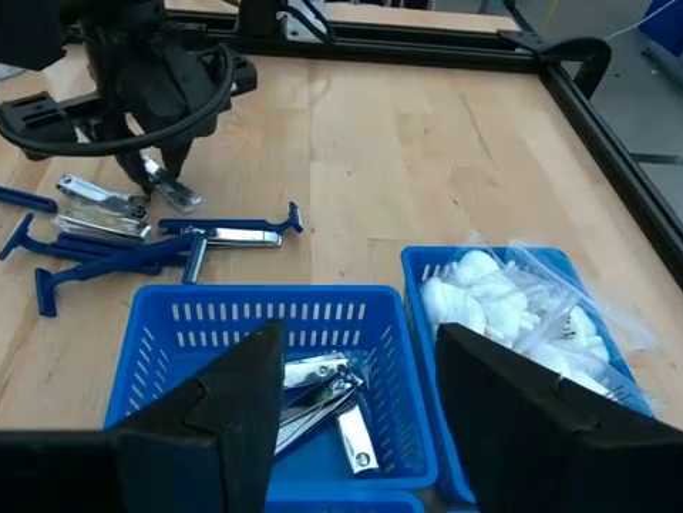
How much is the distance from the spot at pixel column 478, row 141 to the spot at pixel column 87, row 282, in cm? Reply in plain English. The distance is about 39.7 centimetres.
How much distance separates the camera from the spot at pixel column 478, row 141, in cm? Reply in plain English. I'd say 49.5 centimetres.
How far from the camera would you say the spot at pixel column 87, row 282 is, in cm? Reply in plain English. That's 31.7 centimetres.
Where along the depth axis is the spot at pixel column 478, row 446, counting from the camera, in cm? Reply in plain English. Its depth is about 8.4 centimetres.
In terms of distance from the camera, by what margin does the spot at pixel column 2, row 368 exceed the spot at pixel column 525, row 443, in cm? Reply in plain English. About 19.8 centimetres further away.
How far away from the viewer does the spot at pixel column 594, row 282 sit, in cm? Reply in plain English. Looks like 38.0 centimetres.
